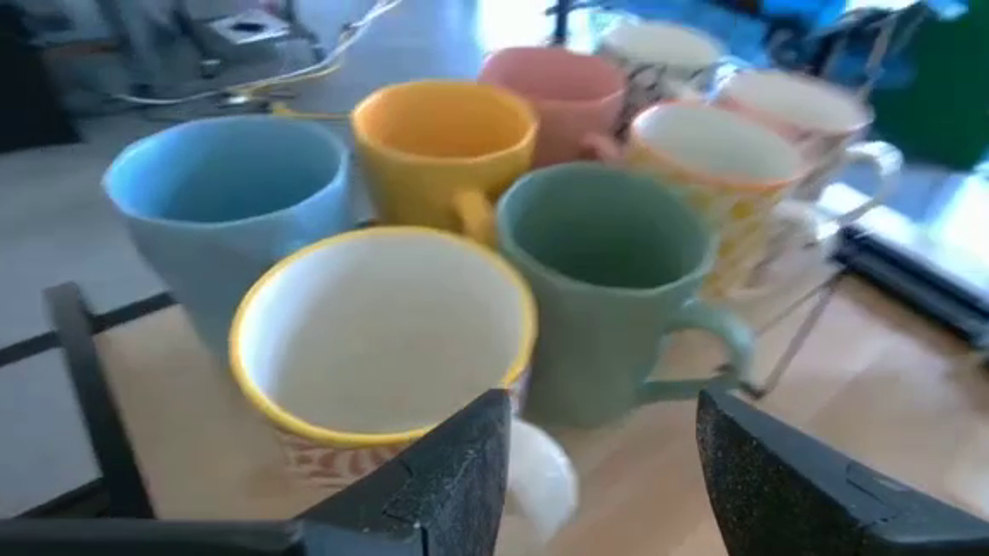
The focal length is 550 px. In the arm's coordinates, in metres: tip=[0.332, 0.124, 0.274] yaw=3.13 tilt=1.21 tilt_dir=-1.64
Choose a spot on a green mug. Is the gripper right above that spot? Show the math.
Green mug: at (607, 244)
Where the gripper would land: (558, 541)
Gap right in the picture ≈ 0.025 m
Gap up in the picture ≈ 0.147 m
Picture right, in the arm's axes = (cos(yaw), sin(yaw)) = (cos(3.13), sin(3.13)) = (-1.000, 0.012)
Picture up, in the arm's axes = (-sin(yaw), cos(yaw)) = (-0.012, -1.000)
Move = gap right × picture right + gap up × picture up = 0.025 × (-1.000, 0.012) + 0.147 × (-0.012, -1.000) = (-0.027, -0.147) m
New position = tip + move = (0.332, 0.124) + (-0.027, -0.147) = (0.305, -0.023) m
Length of the move = √((-0.027)² + (-0.147)²) = 0.149 m
Lined up (within 0.02 m)? 0.149 ≥ 0.02, so no
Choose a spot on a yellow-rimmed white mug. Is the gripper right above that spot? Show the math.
Yellow-rimmed white mug: at (384, 326)
Where the gripper would land: (558, 541)
Gap right in the picture ≈ -0.063 m
Gap up in the picture ≈ 0.075 m
Picture right, in the arm's axes = (cos(yaw), sin(yaw)) = (cos(3.13), sin(3.13)) = (-1.000, 0.012)
Picture up, in the arm's axes = (-sin(yaw), cos(yaw)) = (-0.012, -1.000)
Move = gap right × picture right + gap up × picture up = -0.063 × (-1.000, 0.012) + 0.075 × (-0.012, -1.000) = (0.062, -0.076) m
New position = tip + move = (0.332, 0.124) + (0.062, -0.076) = (0.394, 0.048) m
Length of the move = √(0.062² + (-0.076)²) = 0.098 m
Lined up (within 0.02 m)? 0.098 ≥ 0.02, so no
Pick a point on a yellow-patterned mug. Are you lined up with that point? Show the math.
Yellow-patterned mug: at (734, 164)
Where the gripper would land: (558, 541)
Gap right in the picture ≈ 0.082 m
Gap up in the picture ≈ 0.179 m
Picture right, in the arm's axes = (cos(yaw), sin(yaw)) = (cos(3.13), sin(3.13)) = (-1.000, 0.012)
Picture up, in the arm's axes = (-sin(yaw), cos(yaw)) = (-0.012, -1.000)
Move = gap right × picture right + gap up × picture up = 0.082 × (-1.000, 0.012) + 0.179 × (-0.012, -1.000) = (-0.084, -0.178) m
New position = tip + move = (0.332, 0.124) + (-0.084, -0.178) = (0.248, -0.054) m
Length of the move = √((-0.084)² + (-0.178)²) = 0.197 m
Lined up (within 0.02 m)? 0.197 ≥ 0.02, so no
